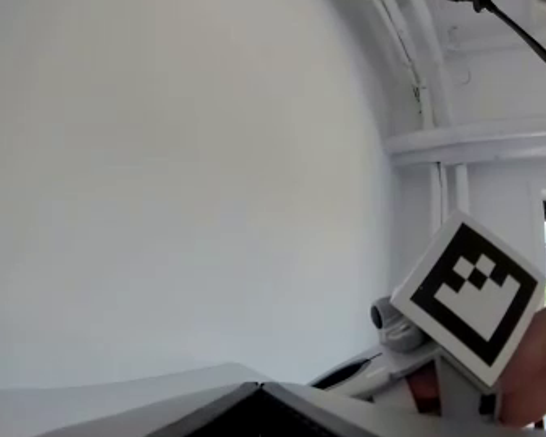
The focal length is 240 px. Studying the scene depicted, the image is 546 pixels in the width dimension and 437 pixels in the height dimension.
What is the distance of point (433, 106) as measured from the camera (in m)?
1.73

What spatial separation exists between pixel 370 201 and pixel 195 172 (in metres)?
1.10

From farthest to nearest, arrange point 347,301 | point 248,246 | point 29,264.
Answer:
point 347,301
point 248,246
point 29,264

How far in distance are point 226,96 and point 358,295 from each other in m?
1.11

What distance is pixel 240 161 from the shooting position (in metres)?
0.68

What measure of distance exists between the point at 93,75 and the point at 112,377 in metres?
0.63

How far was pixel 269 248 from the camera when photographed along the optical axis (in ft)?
2.45

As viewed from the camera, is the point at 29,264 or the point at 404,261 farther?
the point at 404,261

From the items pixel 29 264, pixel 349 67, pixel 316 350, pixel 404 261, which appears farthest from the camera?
pixel 404 261

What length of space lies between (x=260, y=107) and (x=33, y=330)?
0.81m

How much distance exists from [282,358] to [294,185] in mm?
609

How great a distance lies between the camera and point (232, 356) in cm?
61.0

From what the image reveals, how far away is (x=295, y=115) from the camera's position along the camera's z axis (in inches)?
35.20

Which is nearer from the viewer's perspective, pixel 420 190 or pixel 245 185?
pixel 245 185

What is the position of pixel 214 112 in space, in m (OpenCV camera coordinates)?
(-0.150, -0.285, 0.623)

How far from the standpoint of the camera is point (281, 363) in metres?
0.76

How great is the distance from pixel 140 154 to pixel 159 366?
476 mm

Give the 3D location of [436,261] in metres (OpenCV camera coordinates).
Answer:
(0.087, 0.021, 0.117)

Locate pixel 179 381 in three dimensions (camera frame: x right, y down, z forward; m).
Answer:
(-0.208, 0.363, 0.448)

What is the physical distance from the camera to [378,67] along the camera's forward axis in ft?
5.94

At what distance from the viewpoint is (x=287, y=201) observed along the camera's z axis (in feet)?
2.70

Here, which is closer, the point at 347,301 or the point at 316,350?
the point at 316,350

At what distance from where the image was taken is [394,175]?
1.80m
